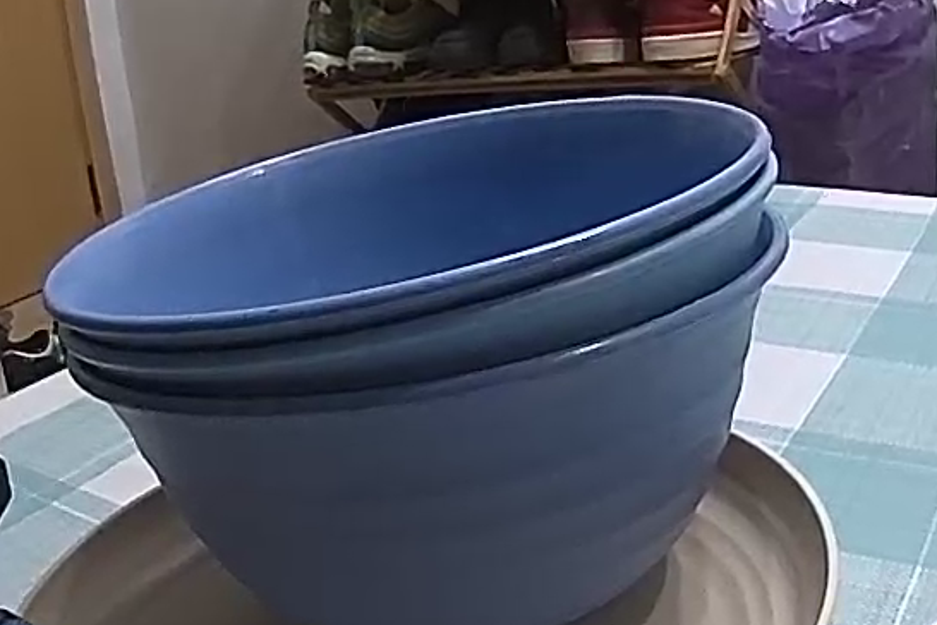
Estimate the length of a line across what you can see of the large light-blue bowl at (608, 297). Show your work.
Real size ≈ 12.0 cm
Opposite edges: (128, 387), (759, 229)
Apparent size = √((759 − 128)² + (387 − 229)²) = 650 px
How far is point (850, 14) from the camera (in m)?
1.015
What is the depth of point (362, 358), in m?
0.167
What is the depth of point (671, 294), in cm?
18.1
